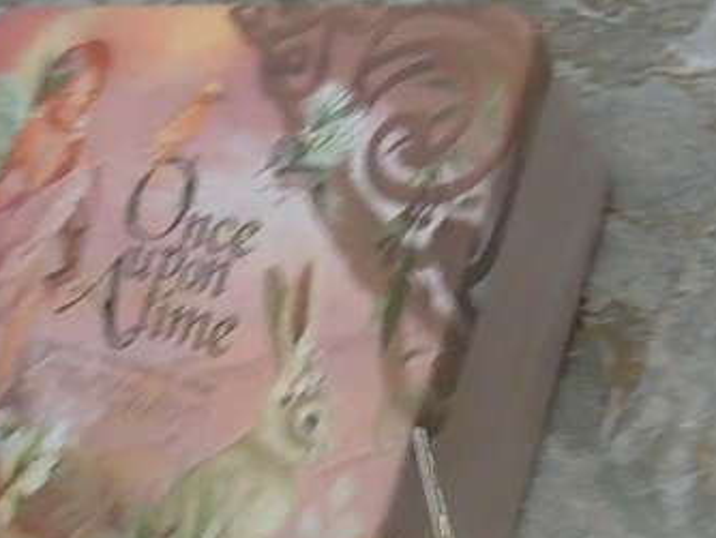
1. What is the distance between the camera and pixel (x=3, y=322)? (Unit: cm)
28.3 cm
2. What is the distance between the camera and pixel (x=479, y=303)? (Unit: cm)
21.0 cm
3. What is the distance between the camera and pixel (x=468, y=108)? (Unit: cm)
21.9 cm
4. What is the distance between the camera and pixel (x=714, y=472)? (Unit: cm)
23.7 cm
5. What is the distance between the camera and pixel (x=594, y=466)? (Unit: cm)
25.7 cm
6. What is the distance between the camera and pixel (x=33, y=382)? (Unit: cm)
26.7 cm
7. Can you tell how far pixel (x=35, y=337) is from the camera? (Unit: cm)
27.3 cm
